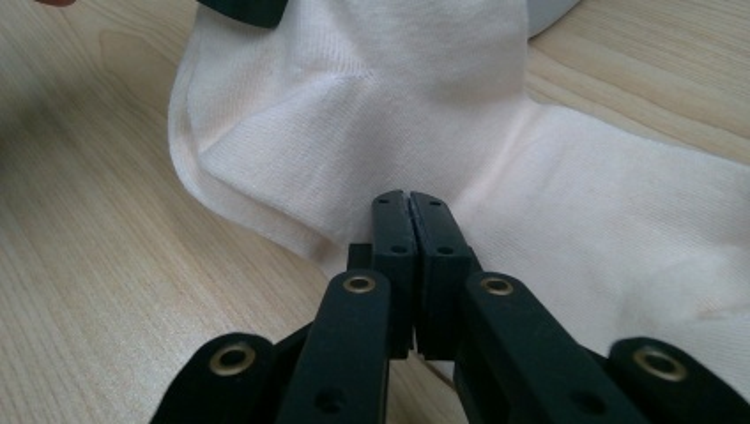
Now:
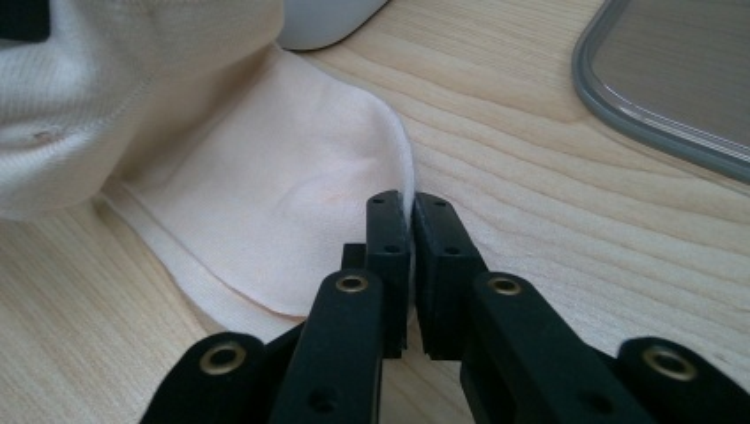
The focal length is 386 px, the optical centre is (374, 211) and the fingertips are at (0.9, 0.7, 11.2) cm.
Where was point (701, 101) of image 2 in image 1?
out of view
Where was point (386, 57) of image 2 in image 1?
[583, 63]
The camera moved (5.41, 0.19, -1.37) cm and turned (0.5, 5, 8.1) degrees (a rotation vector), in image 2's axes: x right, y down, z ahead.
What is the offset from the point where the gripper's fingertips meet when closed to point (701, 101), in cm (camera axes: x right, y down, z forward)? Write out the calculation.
In image 1: out of view, so can't triangulate
Depth ≈ 13.8 cm
Right of the camera = (x − centre x) × depth / focal length = (701 − 374) × 13.8 / 386 = 11.7 cm
Down from the camera = (y − centre y) × depth / focal length = (101 − 211) × 13.8 / 386 = -3.9 cm
Offset = (right, down, depth) − fingertips = (11.7, -3.9, 13.8) − (0.9, 0.7, 11.2) = (10.8, -4.6, 2.6) cm
Between the fingers? no
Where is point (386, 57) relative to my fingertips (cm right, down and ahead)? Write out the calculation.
In image 1: (583, 63)
Lens distortion: small
Corrected for the turn = (583, 63) rotated by (-0.5, -5, -8.1) degrees = (519, 48)
Shift in x = 519 − 386 = 133 px
Pixels from centre = 519 − 374 = 145 px
Depth = (focal length × move right − pixels from centre × move ahead) / shift = (386 × 5.41 − 145 × (-1.37)) / 133 = (2088.26 − (-198.65)) / 133 = 2286.91 / 133 = 17.2 cm
Right of the camera = (x − centre x) × depth / focal length = (386 − 374) × 17.2 / 386 = 0.5 cm
Down from the camera = (y − centre y) × depth / focal length = (57 − 211) × 17.2 / 386 = -6.9 cm
Offset = (right, down, depth) − fingertips = (0.5, -6.9, 17.2) − (0.9, 0.7, 11.2) = (-0.4, -7.6, 6.0) cm
Between the fingers? no
